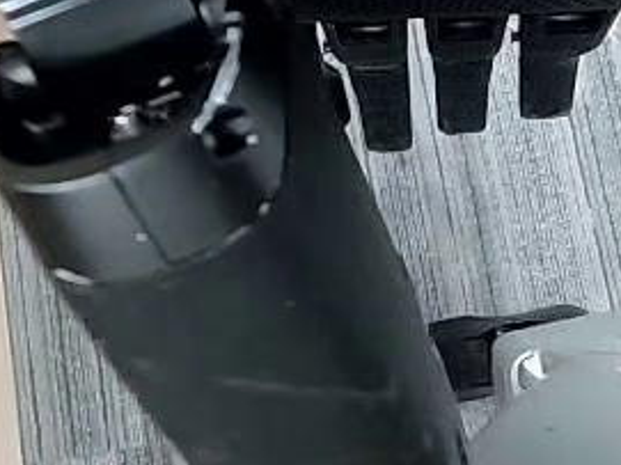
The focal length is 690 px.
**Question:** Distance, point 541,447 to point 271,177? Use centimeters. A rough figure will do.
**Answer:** 13cm

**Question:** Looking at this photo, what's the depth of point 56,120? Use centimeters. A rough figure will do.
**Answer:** 7cm

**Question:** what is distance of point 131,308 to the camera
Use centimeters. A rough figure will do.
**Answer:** 7cm

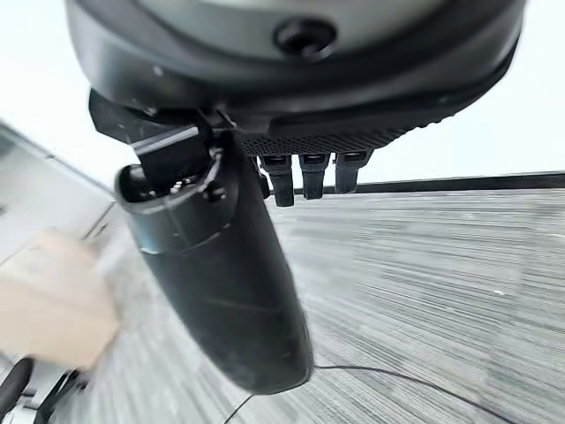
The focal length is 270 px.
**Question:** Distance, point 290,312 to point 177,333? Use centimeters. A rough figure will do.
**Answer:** 141cm

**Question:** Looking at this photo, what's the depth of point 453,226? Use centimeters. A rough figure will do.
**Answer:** 71cm

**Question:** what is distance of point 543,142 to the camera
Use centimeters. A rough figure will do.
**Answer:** 56cm

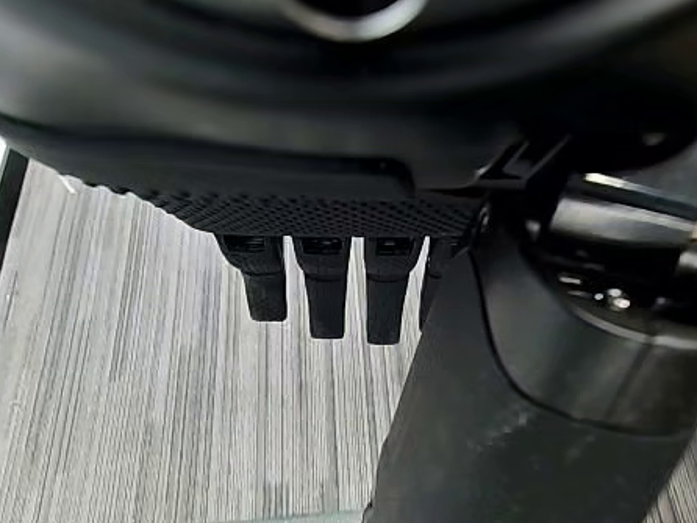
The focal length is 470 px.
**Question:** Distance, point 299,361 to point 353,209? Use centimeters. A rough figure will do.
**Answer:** 60cm

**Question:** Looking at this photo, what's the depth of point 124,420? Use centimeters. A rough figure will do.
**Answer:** 65cm

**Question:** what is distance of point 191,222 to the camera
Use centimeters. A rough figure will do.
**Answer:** 9cm

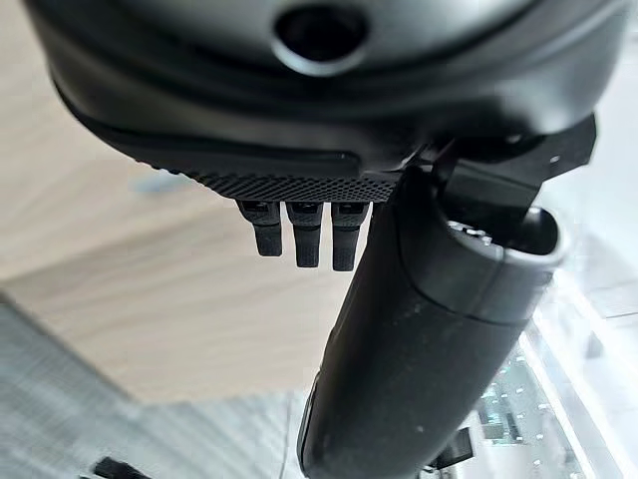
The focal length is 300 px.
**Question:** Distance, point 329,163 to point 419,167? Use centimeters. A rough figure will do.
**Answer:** 2cm

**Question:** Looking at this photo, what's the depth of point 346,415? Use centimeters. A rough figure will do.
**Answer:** 8cm

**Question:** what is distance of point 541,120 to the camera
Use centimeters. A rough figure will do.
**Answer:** 5cm

